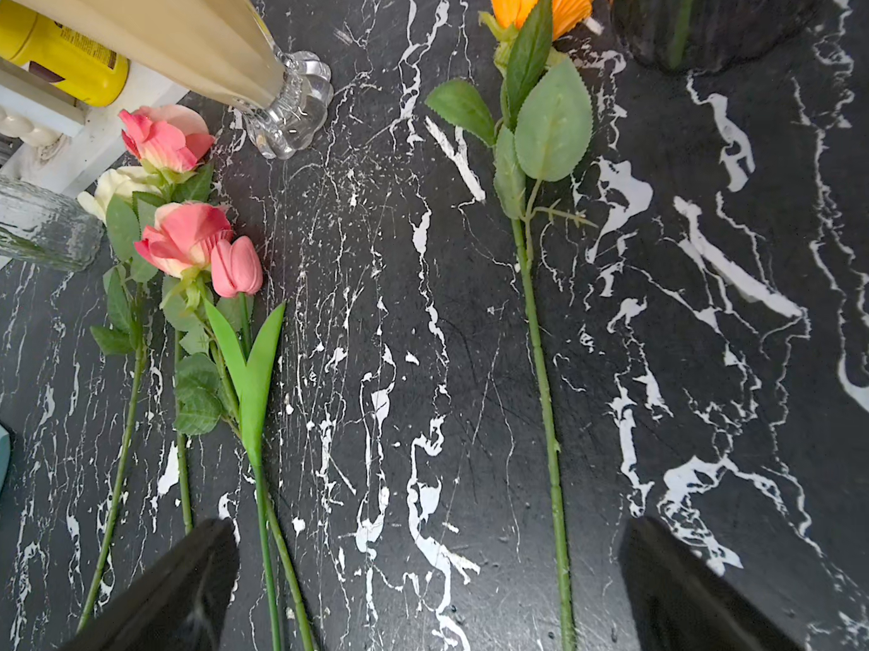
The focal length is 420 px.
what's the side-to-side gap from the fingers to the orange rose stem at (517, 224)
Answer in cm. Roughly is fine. Just about 5 centimetres right.
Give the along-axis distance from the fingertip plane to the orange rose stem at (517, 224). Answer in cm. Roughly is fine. 18 centimetres in the pointing direction.
